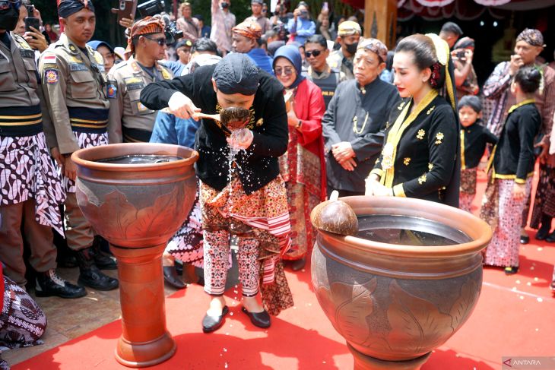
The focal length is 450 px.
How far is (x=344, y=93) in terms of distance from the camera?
3371 mm

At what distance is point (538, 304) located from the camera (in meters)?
3.05

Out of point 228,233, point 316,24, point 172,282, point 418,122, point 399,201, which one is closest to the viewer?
point 399,201

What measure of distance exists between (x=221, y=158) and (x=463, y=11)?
28.9 feet

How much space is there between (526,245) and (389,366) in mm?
3274

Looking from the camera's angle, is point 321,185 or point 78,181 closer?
point 78,181

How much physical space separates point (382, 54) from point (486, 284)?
1868 millimetres

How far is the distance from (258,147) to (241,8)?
13.8 meters

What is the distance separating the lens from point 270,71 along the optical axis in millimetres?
4402

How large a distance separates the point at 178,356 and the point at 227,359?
10.4 inches

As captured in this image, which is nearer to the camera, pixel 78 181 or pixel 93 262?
pixel 78 181

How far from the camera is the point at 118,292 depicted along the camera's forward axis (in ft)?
10.1

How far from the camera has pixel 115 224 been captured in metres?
2.05

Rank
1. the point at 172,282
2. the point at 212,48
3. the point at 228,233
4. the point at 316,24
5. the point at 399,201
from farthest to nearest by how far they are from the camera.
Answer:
the point at 316,24 → the point at 212,48 → the point at 172,282 → the point at 228,233 → the point at 399,201

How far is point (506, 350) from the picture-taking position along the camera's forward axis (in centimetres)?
251

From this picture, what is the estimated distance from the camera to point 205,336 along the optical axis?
101 inches

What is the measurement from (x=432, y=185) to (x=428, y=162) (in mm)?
155

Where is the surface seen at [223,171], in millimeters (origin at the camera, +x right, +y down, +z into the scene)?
(-291, -74, 2428)

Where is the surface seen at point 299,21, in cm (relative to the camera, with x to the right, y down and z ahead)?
(41, -311, 852)

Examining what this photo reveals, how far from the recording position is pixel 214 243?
2.60 meters

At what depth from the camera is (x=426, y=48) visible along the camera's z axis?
6.94 feet

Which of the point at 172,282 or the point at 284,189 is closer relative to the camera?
the point at 284,189

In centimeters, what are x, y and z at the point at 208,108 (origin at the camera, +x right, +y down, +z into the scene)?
(-36, -41, 236)
